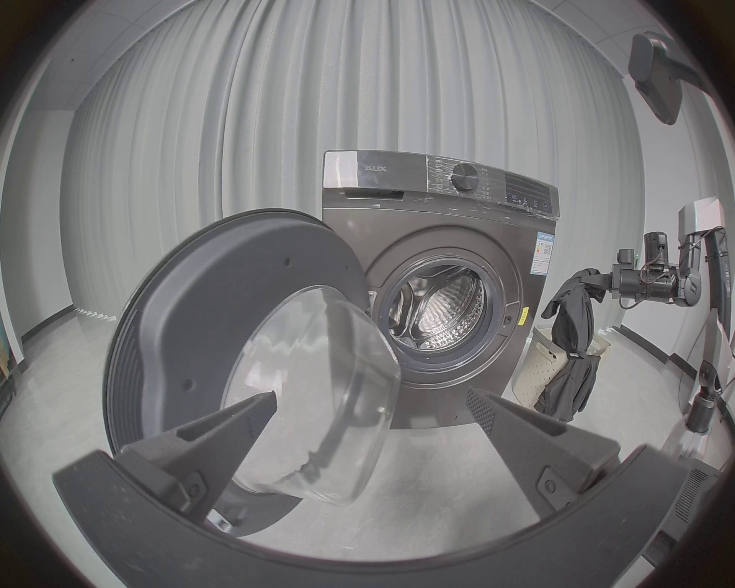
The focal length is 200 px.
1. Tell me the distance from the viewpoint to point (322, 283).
Roughly 245 mm.
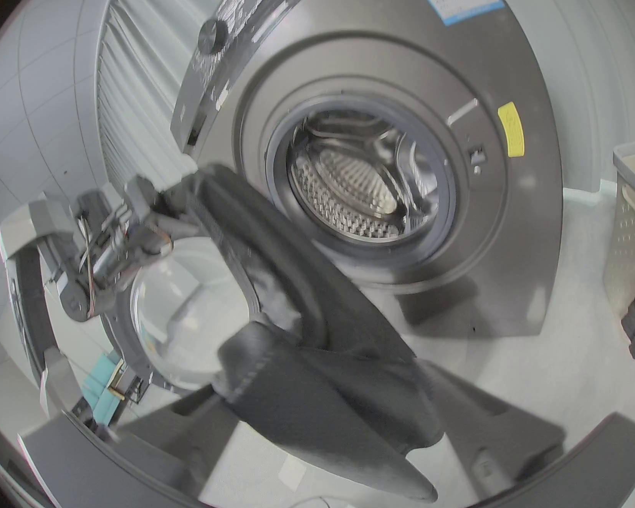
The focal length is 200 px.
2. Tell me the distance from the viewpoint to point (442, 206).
Roughly 232 mm.
